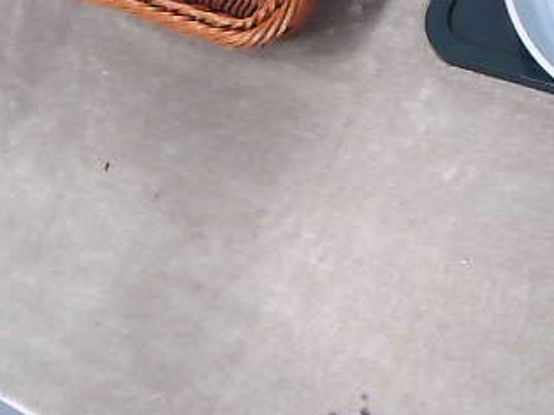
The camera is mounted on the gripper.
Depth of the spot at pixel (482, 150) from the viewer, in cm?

~39.7 centimetres

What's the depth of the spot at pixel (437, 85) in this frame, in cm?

~41.9 centimetres

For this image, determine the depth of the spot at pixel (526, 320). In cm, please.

~36.1 centimetres

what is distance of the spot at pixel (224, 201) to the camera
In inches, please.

~17.8 inches

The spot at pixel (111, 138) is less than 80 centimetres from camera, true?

Yep

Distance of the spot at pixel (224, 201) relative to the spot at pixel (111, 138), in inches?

~3.7 inches

